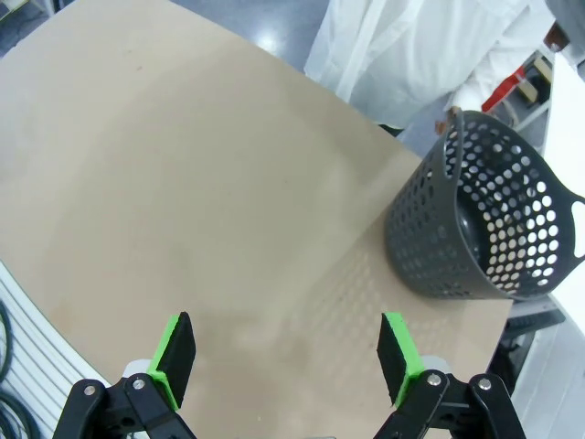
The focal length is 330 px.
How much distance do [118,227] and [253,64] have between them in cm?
37.2

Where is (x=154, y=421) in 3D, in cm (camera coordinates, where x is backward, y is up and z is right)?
(-7.1, -5.0, -3.6)

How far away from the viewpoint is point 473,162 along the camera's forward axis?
0.465m

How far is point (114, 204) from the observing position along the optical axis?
43.8 cm

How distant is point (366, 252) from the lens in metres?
0.492

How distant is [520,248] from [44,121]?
2.747ft

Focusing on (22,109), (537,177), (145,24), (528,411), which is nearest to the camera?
(537,177)

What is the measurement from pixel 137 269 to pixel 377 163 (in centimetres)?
41.3

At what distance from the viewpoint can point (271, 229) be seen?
474 mm

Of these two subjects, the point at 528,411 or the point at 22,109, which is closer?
the point at 22,109

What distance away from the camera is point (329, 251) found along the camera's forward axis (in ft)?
1.575

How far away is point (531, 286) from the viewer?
0.375m

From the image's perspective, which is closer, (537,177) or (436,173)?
(436,173)

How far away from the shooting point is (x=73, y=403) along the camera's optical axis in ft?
0.235

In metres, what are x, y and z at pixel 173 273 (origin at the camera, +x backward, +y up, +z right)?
(-0.428, -0.059, -0.162)

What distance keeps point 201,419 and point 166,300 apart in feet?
0.550

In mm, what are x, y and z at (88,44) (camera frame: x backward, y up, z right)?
(-512, 379, -420)

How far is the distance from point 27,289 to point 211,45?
1.749ft

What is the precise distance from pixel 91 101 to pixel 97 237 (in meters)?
0.255

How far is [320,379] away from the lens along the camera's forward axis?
42.5cm

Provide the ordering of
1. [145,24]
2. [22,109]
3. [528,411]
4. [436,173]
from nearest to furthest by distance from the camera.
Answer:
[436,173], [22,109], [145,24], [528,411]

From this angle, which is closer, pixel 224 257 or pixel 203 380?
pixel 203 380

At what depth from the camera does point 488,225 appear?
511 mm
